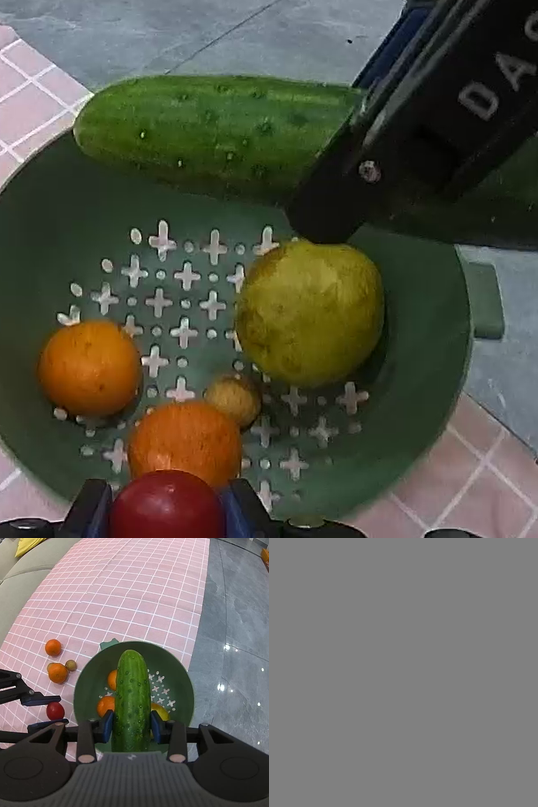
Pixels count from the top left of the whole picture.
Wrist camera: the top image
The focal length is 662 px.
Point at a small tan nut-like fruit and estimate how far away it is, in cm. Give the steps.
Pixel: (233, 400)
Edge pixels: (213, 382), (257, 416)
Size in pixels = √((257 − 213)² + (416 − 382)²) = 56 px
Physical size ≈ 2.4 cm
Depth = focal length × physical size / size in pixels = 662 × 2.4 / 56 = 28.4 cm
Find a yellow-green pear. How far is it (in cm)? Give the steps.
Pixel: (310, 313)
Edge pixels: (237, 305), (383, 326)
Size in pixels = √((383 − 237)² + (326 − 305)²) = 148 px
Physical size ≈ 6.1 cm
Depth = focal length × physical size / size in pixels = 662 × 6.1 / 148 = 27.3 cm
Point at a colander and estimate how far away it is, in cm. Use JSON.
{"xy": [427, 423], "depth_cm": 23.0}
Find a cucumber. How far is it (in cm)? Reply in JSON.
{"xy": [216, 137], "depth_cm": 16.7}
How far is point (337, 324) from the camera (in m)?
0.254
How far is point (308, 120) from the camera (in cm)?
15.6
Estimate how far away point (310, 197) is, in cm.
14.8
